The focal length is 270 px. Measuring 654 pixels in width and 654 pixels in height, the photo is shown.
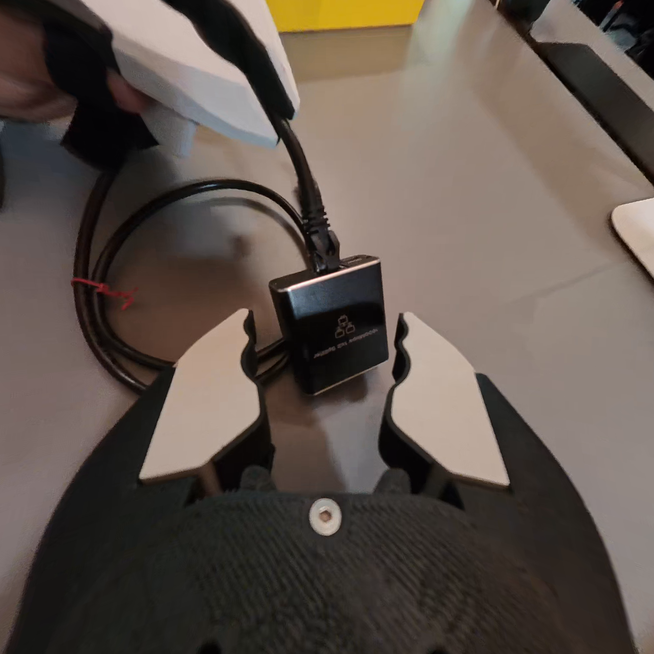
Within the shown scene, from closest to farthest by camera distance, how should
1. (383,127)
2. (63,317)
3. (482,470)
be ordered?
(482,470), (63,317), (383,127)

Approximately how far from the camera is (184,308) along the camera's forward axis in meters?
0.160

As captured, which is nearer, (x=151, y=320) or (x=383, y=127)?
(x=151, y=320)

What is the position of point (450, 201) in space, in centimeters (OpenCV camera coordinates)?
(10.3, -10.5, 23.0)

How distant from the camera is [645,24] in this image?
110.0 centimetres

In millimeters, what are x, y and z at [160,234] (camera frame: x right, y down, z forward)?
(-106, -59, 175)

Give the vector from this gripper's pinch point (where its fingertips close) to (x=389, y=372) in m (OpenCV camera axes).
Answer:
(0.038, 0.035, 0.022)

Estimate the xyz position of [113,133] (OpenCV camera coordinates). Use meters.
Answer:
(-0.101, -0.092, 0.130)

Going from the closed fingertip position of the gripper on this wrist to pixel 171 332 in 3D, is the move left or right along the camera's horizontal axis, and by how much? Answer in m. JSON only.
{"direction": "left", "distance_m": 0.087}

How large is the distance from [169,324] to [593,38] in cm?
68.7

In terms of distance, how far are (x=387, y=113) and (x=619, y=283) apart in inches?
9.85

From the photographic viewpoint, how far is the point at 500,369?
18.0cm

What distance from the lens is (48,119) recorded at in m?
0.157

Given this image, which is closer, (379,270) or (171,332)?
(379,270)

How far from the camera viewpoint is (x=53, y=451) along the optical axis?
0.126 meters

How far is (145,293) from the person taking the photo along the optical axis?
0.160 m

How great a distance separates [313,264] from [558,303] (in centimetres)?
20.3

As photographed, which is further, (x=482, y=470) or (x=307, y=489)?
(x=307, y=489)

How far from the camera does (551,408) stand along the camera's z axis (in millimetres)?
176

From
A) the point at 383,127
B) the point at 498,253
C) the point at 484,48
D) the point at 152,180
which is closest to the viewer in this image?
the point at 152,180

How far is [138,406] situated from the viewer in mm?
76

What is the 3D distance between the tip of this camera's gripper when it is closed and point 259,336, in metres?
0.045

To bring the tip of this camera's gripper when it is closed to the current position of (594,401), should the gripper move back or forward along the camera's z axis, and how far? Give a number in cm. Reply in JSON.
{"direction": "forward", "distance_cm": 3.7}

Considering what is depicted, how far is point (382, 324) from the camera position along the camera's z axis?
0.445 ft

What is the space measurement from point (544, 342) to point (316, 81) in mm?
298

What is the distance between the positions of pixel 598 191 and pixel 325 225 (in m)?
0.318

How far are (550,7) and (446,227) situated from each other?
51.5 cm
